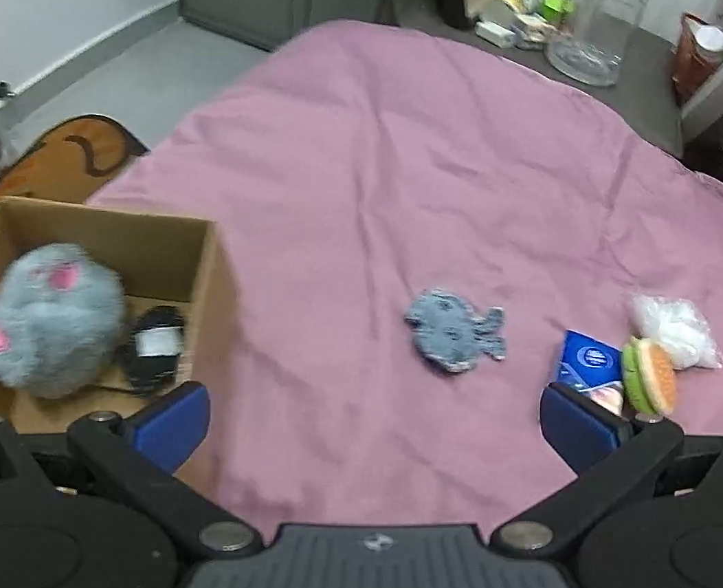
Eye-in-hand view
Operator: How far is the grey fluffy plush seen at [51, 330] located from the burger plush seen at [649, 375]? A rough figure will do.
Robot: About 36 cm, straight-line.
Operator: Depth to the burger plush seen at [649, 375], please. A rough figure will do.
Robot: Looks like 30 cm.
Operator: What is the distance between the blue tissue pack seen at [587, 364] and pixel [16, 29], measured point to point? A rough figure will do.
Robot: About 135 cm.
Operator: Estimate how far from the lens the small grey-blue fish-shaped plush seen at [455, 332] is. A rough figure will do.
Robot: The small grey-blue fish-shaped plush seen at [455, 332] sits about 33 cm away.
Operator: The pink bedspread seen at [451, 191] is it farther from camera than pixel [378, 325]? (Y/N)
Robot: Y
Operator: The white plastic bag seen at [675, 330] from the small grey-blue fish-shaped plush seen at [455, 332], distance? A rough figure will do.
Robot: Straight line: 17 cm.
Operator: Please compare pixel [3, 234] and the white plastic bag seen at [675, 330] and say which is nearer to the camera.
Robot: Pixel [3, 234], I think.
